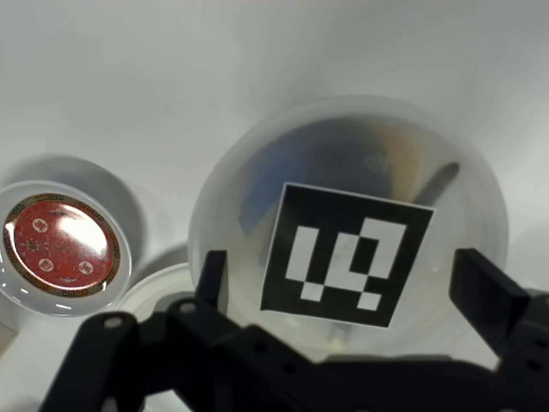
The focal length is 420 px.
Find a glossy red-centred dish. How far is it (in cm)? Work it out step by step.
Pixel: (62, 246)
Opposite edges: (5, 220), (116, 270)
Span in pixels = sqrt((116 - 5)^2 + (270 - 220)^2) = 122 px
Physical span: about 6.7 cm
Depth = focal length * physical span / span in pixels = 420 * 6.7 / 122 = 23.1 cm
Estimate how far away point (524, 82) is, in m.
0.21
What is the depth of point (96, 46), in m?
0.21
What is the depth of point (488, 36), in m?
0.20
